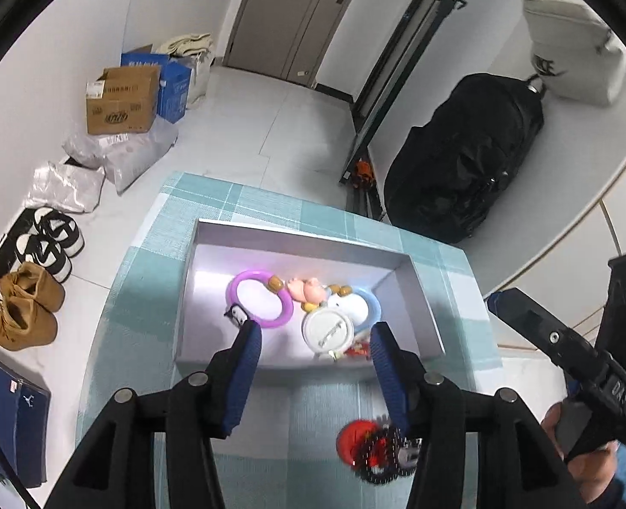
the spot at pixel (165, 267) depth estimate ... 19.7 centimeters.
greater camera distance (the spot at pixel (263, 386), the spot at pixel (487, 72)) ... The spot at pixel (487, 72).
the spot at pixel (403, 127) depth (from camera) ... 101.7 centimeters.
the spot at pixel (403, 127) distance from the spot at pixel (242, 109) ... 90.5 centimeters.
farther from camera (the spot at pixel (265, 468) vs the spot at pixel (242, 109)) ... The spot at pixel (242, 109).
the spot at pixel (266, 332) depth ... 19.7 centimeters.
